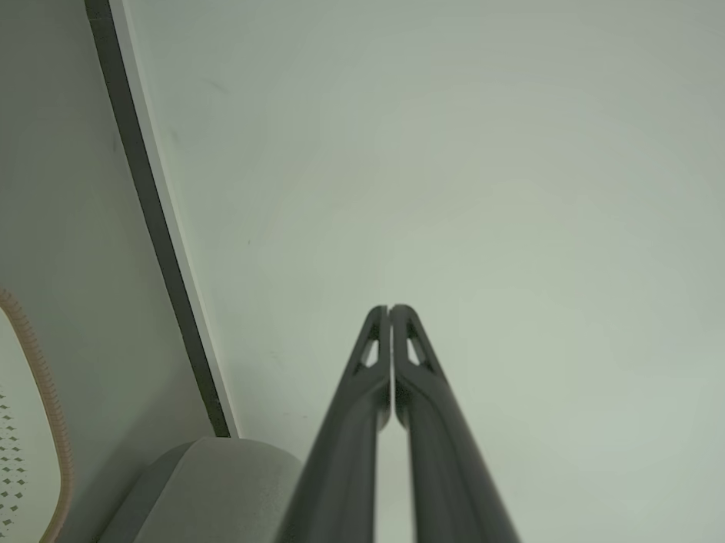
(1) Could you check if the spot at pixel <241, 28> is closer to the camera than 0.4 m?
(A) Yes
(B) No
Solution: B
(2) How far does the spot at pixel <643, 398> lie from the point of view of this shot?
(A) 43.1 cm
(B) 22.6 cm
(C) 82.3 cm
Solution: C
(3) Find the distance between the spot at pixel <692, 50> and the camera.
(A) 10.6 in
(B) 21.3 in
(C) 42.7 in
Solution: B
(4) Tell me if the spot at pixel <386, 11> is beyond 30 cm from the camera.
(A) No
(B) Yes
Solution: B
